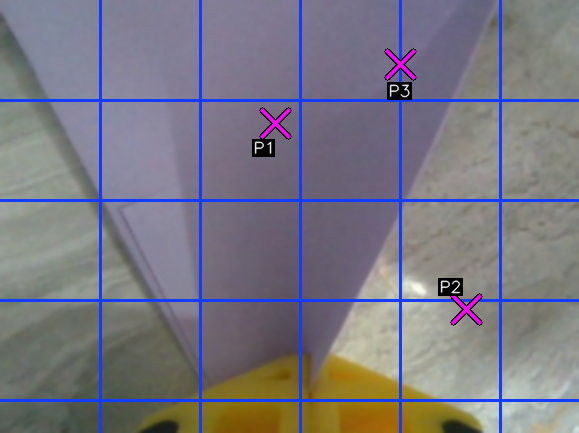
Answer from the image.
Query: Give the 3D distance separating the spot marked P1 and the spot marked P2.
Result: 7.0 cm or so.
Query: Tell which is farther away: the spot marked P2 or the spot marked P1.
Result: The spot marked P2, by depth.
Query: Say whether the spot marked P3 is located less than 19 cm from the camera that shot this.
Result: Yes.
